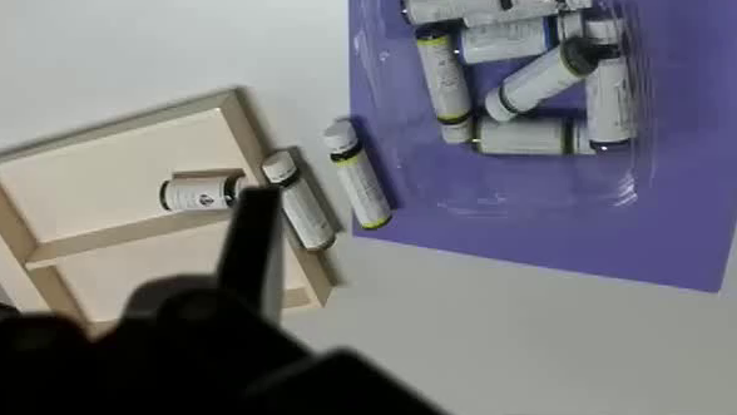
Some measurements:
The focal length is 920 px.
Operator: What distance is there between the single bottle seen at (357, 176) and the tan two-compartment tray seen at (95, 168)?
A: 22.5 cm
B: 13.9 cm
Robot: A
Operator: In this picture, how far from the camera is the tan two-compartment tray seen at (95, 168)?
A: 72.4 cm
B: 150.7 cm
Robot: A
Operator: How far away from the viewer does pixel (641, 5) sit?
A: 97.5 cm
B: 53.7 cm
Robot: B
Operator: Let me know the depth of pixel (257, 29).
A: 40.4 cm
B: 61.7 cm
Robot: B
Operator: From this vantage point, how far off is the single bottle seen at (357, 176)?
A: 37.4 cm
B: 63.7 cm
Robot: B
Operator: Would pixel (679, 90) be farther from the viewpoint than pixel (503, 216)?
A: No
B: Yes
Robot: A
